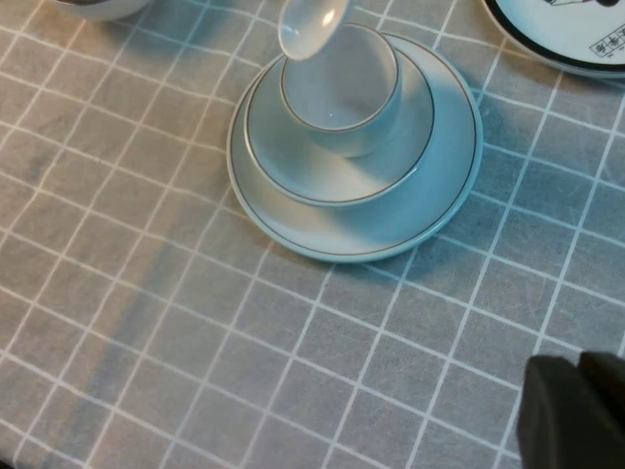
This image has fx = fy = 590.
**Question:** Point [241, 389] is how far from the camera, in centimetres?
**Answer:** 40.2

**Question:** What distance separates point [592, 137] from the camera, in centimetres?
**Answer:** 41.7

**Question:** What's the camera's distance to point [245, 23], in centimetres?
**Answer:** 49.8

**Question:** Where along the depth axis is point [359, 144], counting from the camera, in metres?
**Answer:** 0.371

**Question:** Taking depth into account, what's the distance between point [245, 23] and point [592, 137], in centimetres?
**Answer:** 28.9

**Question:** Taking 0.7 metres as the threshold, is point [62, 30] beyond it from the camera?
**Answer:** Nope.

